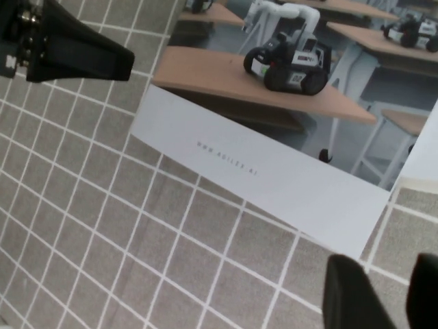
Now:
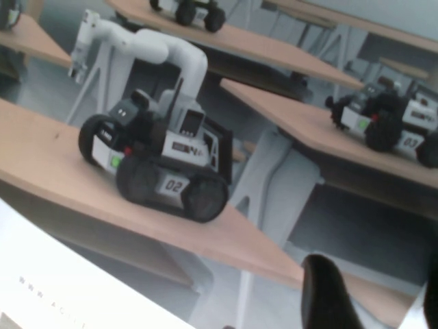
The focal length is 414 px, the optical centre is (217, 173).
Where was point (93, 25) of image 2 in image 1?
[258, 4]
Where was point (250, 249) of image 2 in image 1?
[339, 104]
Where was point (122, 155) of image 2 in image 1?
[269, 66]
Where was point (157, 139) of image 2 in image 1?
[288, 56]
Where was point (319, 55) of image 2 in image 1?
[377, 7]
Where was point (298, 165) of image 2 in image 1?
[366, 59]
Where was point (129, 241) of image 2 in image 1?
[269, 110]
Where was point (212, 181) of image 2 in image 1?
[319, 73]
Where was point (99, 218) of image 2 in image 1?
[252, 102]
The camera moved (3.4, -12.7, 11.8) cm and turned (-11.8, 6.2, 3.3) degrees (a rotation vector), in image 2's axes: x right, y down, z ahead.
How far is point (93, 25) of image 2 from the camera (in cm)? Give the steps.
Same point in image 1: (258, 4)
Lens distortion: small
Without the rotation = (258, 4) rotated by (11.8, -6.2, -3.3) degrees = (202, -106)
Parallax in y = -106 - 25 = -131 px
Pixels from centre = -106 - 173 = -279 px
Depth = (focal length · move down - pixels from centre · move ahead) / parallax = (414 · (-12.7) - (-279) · 11.8) / (-131) = (-5257.8 - (-3292.2)) / (-131) = -1965.6 / (-131) = 15.0 cm
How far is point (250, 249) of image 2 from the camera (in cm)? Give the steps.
Same point in image 1: (339, 104)
Lens distortion: small
Without the rotation = (339, 104) rotated by (11.8, -6.2, -3.3) degrees = (290, 9)
Parallax in y = 9 - 249 = -240 px
Pixels from centre = 9 - 173 = -164 px
Depth = (focal length · move down - pixels from centre · move ahead) / parallax = (414 · (-12.7) - (-164) · 11.8) / (-240) = (-5257.8 - (-1935.2)) / (-240) = -3322.6 / (-240) = 13.8 cm
